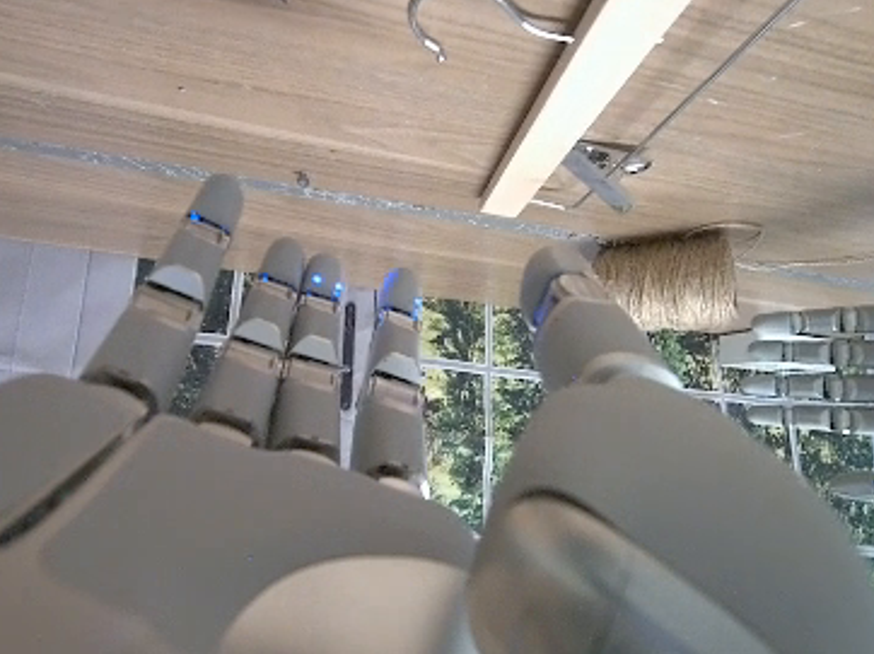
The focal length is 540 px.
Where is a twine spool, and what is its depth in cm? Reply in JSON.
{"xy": [667, 273], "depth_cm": 43.5}
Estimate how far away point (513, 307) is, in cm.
74.4
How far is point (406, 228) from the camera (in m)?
0.476
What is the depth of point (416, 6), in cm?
22.1
